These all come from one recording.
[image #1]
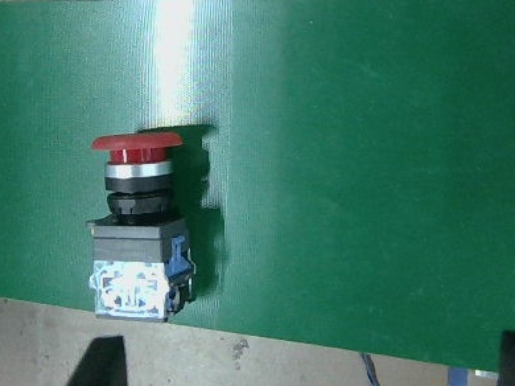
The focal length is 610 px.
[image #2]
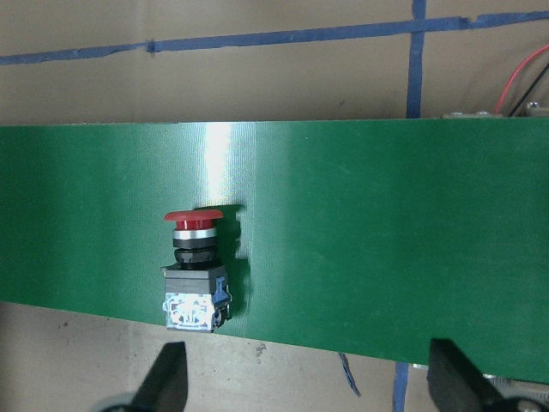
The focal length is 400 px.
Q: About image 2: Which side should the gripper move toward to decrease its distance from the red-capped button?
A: Left.
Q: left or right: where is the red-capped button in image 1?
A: Left.
